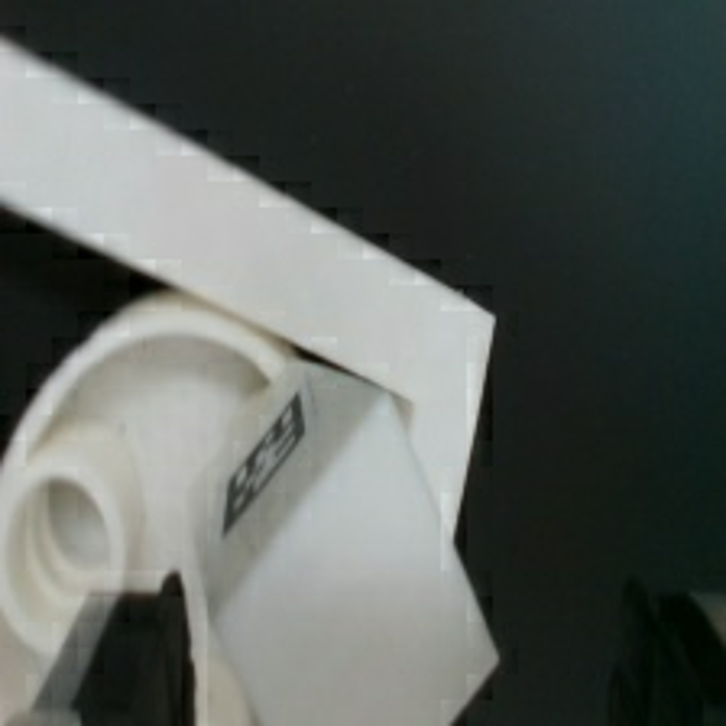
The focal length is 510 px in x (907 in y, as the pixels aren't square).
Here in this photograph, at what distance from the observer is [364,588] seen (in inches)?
3.31

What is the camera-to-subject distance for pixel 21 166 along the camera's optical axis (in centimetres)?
12.2

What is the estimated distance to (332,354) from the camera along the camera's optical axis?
14.3 cm

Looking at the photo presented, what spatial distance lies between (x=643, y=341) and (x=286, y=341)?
0.14m

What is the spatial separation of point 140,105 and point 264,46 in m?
0.04

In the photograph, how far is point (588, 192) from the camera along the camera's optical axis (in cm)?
18.5

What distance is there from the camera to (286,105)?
16.1cm

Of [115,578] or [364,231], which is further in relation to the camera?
[364,231]

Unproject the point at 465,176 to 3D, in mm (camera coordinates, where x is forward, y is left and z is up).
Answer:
(175, -33, 35)

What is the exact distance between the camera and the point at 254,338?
0.454 feet

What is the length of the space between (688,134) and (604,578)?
0.330 feet

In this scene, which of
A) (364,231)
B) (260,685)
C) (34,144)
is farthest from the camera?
(364,231)

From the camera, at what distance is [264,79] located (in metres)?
0.16

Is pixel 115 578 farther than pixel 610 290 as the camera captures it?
No

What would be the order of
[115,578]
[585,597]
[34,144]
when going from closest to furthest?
[34,144]
[115,578]
[585,597]

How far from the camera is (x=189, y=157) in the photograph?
129mm

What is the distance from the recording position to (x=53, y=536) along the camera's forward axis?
0.506 feet

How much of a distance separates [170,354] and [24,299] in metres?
0.04

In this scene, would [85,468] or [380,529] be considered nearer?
[380,529]

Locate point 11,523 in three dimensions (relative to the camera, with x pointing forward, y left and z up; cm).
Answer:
(13.1, 9.1, -2.4)

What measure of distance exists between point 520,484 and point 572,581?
3.4 cm

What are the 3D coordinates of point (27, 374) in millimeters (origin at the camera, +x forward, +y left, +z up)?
(154, 102, -3)
